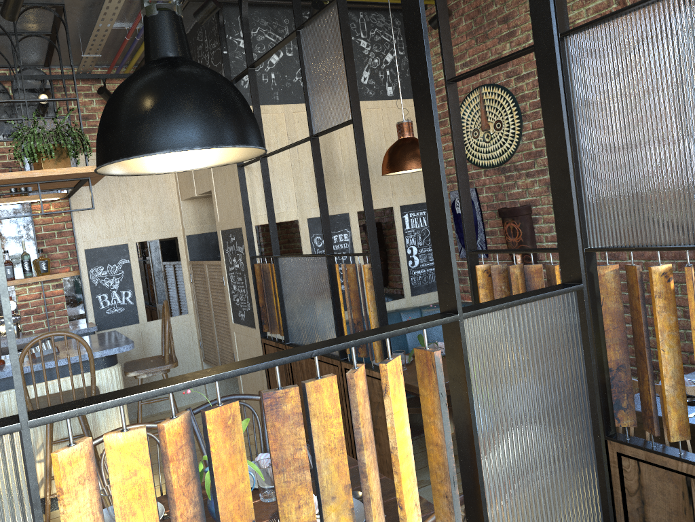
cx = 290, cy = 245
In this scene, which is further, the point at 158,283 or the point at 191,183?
the point at 158,283

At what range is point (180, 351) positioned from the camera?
5.86 metres

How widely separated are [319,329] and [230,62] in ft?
6.86

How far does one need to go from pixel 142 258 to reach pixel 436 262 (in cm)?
491

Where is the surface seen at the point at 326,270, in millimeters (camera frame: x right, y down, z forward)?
(203, 145, 3425)

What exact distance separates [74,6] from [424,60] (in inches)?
149

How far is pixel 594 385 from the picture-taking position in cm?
123

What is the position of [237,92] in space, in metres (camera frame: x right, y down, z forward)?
(-0.16, -0.45, 1.77)

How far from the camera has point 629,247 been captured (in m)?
1.73

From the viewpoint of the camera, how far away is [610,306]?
71.6 inches

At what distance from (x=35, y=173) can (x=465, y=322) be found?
3311 mm

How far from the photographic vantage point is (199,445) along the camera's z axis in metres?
2.51

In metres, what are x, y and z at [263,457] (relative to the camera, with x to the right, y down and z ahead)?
(-0.10, 0.80, 2.27)

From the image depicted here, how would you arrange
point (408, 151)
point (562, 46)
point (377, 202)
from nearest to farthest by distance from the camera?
point (562, 46)
point (408, 151)
point (377, 202)

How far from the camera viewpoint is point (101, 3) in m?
4.16

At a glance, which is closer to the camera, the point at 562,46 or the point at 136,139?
the point at 136,139

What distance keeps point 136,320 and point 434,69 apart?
3.49 metres

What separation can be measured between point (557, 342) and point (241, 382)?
3.96 metres

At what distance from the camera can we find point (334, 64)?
3.03 m

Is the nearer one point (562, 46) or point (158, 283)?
point (562, 46)

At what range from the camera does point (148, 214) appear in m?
5.76

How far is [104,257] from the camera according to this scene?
5572 millimetres

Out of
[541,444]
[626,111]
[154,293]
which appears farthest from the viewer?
[154,293]
